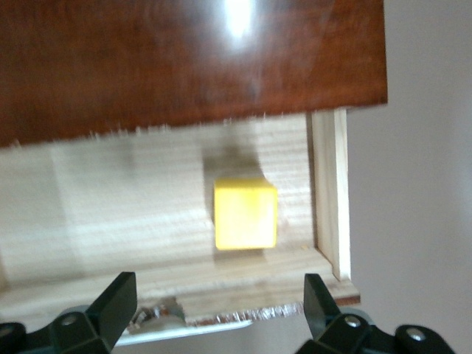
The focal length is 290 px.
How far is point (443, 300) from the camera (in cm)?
44.5
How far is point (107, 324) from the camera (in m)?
0.12
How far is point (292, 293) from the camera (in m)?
0.23
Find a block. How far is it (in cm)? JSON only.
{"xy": [245, 200], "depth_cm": 22.4}
